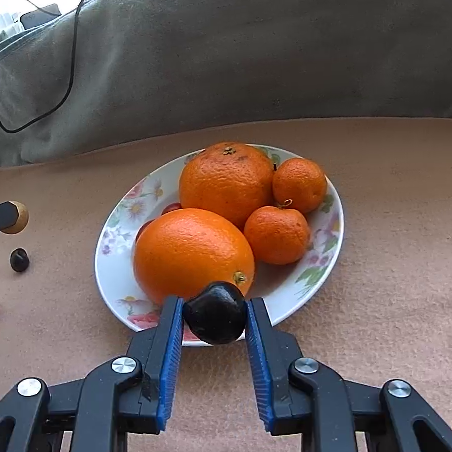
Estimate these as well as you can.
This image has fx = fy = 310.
<question>How about the dark cherry at (215, 315), does it exceed 2 inches across? (Y/N)</question>
<answer>N</answer>
<question>In terms of depth, which comes first from the camera: the dark cherry at (215, 315) or the flowered plate at (285, 287)? Reply in plain English.</question>
<answer>Between the dark cherry at (215, 315) and the flowered plate at (285, 287), the one closer to the camera is the dark cherry.</answer>
